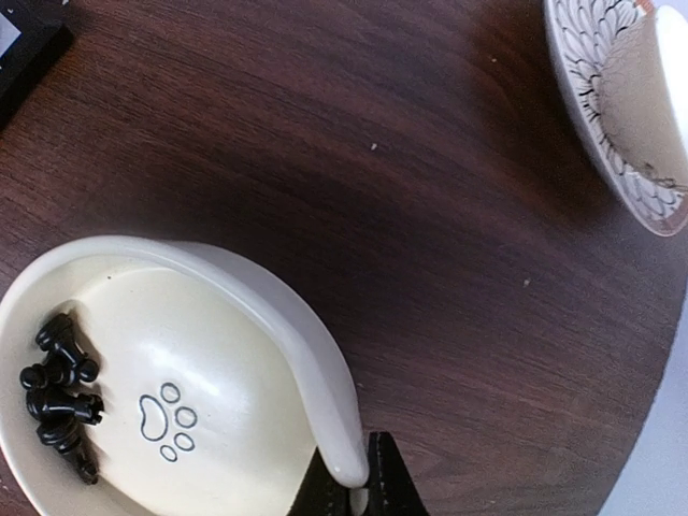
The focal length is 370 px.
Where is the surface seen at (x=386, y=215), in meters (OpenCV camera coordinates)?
(0.015, -0.016, 0.151)

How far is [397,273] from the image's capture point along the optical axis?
15.4 cm

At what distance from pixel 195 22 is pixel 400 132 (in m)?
0.10

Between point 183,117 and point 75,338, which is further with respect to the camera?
point 183,117

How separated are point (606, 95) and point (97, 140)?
0.26 metres

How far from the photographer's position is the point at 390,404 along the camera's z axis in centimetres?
15.7

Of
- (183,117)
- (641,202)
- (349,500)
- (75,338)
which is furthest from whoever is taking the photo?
(641,202)

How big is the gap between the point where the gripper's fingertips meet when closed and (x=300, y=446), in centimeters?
2.2

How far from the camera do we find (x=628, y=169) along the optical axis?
0.588ft

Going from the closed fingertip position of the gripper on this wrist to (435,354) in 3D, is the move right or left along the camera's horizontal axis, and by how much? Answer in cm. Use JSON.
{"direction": "right", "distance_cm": 3.9}

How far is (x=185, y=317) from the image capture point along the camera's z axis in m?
0.10

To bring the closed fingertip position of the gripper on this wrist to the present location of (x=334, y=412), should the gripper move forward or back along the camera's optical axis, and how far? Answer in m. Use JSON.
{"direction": "back", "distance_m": 0.021}

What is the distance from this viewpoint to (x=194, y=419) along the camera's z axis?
0.10 meters

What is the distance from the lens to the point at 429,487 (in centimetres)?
16.8

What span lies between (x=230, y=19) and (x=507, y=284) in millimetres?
180

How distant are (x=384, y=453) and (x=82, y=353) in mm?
104

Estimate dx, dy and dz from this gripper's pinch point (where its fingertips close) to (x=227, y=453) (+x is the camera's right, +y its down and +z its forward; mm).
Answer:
(-43, 12, 14)

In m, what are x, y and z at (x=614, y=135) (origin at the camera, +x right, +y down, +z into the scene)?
(0.160, -0.072, 0.172)

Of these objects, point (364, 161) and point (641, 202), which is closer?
point (364, 161)

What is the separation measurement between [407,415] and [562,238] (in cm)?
13.1

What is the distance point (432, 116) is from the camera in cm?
15.6

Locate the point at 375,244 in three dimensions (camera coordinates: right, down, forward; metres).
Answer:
(0.011, -0.004, 0.150)

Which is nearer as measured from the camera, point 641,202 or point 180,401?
point 180,401

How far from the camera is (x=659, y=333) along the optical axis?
0.790 ft

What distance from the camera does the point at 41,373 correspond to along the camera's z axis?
91 mm

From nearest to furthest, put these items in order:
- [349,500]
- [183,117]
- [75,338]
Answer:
1. [349,500]
2. [75,338]
3. [183,117]

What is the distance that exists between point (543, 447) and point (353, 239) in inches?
7.51
